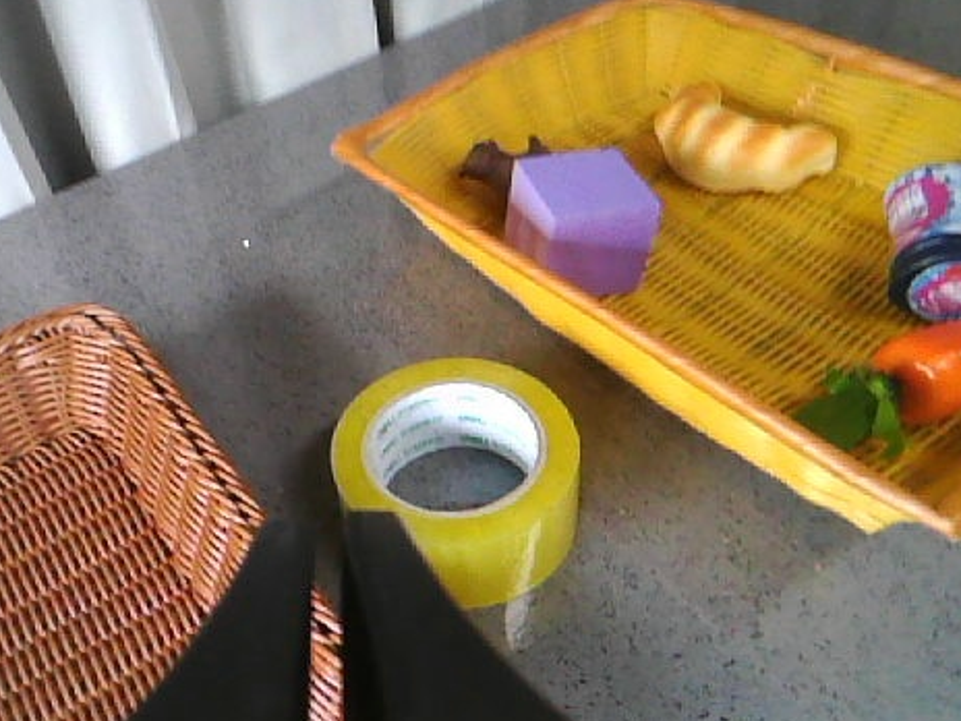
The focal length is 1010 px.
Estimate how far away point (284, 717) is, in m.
0.07
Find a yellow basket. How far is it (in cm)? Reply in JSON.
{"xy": [761, 295], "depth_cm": 53.6}
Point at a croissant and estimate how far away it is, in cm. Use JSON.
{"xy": [719, 150], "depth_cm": 59.5}
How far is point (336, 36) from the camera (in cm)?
77.4
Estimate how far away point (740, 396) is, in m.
0.41
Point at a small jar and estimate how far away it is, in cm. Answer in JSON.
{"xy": [945, 276], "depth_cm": 49.1}
